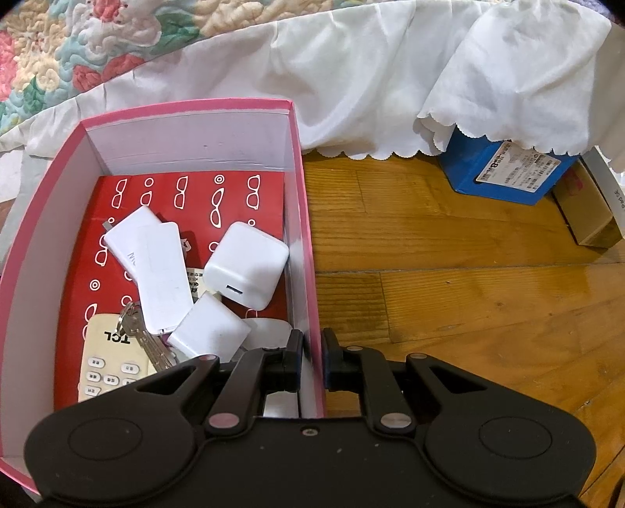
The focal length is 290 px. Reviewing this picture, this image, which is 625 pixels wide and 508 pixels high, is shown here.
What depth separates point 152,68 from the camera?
0.715 ft

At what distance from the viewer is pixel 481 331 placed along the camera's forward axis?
252 mm

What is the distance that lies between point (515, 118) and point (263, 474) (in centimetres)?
33.6

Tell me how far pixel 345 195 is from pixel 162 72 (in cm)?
24.7

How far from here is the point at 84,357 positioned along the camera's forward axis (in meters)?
0.16

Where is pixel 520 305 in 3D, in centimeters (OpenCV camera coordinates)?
(24.5, 4.0, 27.1)

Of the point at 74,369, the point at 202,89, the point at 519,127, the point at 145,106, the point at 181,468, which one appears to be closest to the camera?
the point at 181,468

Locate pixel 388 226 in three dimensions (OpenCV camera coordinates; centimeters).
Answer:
(8.5, -4.8, 29.7)

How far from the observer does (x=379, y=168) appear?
1.108ft

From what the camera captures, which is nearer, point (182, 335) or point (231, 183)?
point (182, 335)

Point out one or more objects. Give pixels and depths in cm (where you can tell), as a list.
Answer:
- pink box [307,250]: 14.3 cm
- TCL remote [109,364]: 16.2 cm
- brown box [590,211]
- white bed skirt [352,78]: 24.3 cm
- blue carton [504,172]: 29.8 cm
- wooden floor [469,293]: 27.1 cm

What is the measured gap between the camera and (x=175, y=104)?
0.20 meters

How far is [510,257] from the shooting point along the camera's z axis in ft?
0.99

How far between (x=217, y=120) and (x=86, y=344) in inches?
8.20

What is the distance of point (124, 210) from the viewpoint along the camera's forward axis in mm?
228

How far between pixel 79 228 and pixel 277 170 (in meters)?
0.20

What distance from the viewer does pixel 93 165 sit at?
214 mm
